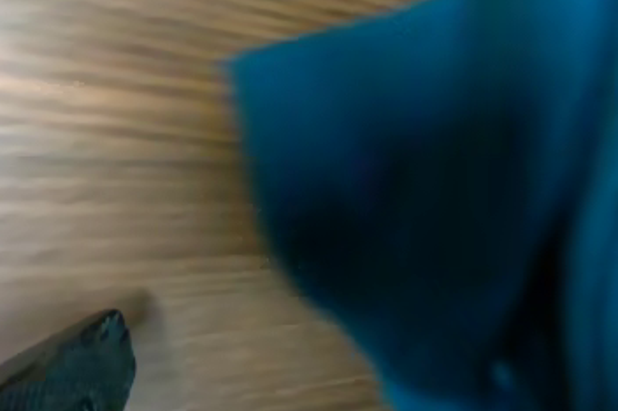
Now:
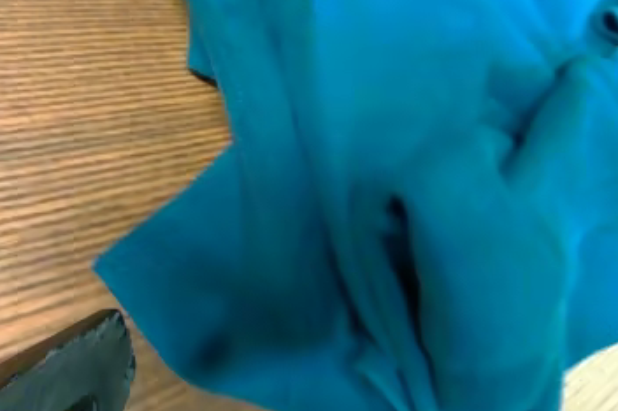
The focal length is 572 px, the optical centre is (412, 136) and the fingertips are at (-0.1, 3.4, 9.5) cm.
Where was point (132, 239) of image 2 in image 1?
[282, 51]
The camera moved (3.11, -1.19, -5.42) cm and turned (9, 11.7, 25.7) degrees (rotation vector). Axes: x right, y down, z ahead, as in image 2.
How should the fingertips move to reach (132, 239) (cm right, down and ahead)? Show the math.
Same point in image 1: (282, 51)
Lens distortion: small, but the shift is too small to rely on once the turn is undone
Depth by eye ~ 15.8 cm
Right of the camera = (x - centre x) * depth / focal length = (132 - 412) * 15.8 / 572 = -7.7 cm
Down from the camera = (y - centre y) * depth / focal length = (239 - 136) * 15.8 / 572 = 2.8 cm
Offset = (right, down, depth) - fingertips = (-7.7, 2.8, 15.8) - (-0.1, 3.4, 9.5) = (-7.6, -0.6, 6.3) cm
Would closing now pinch that exact spot? no
